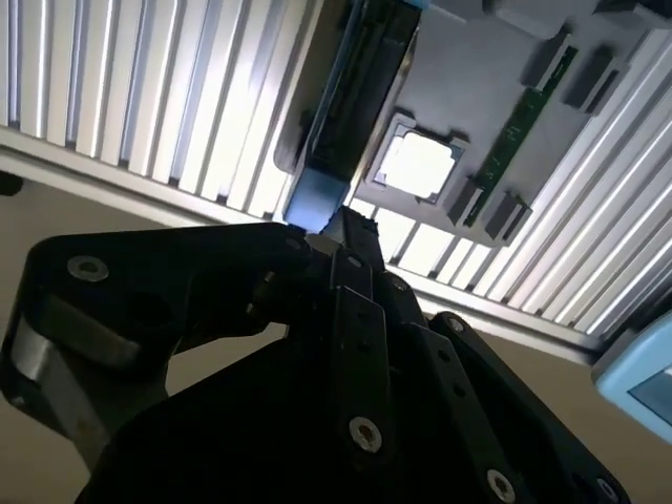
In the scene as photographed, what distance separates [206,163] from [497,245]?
0.254 metres

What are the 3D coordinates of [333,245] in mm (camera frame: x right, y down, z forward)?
(-1, -3, 130)

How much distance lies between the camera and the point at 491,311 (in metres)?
0.403

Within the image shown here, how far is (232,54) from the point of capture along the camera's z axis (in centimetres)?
28.7

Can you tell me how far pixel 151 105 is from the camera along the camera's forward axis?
0.304m

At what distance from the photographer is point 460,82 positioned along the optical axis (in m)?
0.291

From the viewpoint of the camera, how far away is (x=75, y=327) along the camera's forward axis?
0.207ft

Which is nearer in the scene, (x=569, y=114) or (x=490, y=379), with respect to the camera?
(x=490, y=379)

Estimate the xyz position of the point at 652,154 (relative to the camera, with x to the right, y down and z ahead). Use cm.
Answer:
(25.1, -8.0, 32.6)

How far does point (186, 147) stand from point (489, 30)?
0.234 m

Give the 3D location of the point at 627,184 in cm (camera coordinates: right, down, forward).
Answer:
(24.0, -5.9, 33.9)

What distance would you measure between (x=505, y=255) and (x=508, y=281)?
3.0 centimetres

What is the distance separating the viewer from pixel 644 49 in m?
0.288

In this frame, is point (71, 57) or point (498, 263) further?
point (498, 263)

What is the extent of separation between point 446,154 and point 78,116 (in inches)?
10.91

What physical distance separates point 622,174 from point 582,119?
6.6 cm

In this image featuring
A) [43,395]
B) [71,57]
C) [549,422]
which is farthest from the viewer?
[71,57]

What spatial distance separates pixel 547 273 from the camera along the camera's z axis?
382mm

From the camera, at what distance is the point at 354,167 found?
6.69 inches

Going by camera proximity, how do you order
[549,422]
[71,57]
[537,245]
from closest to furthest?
[549,422], [71,57], [537,245]

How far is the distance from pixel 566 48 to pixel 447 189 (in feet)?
0.389

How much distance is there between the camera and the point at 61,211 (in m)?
0.351
